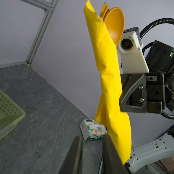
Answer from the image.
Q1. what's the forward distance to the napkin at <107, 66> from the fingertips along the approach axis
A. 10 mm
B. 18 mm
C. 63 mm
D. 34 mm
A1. C. 63 mm

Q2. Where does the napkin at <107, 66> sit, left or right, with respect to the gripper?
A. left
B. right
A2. B. right

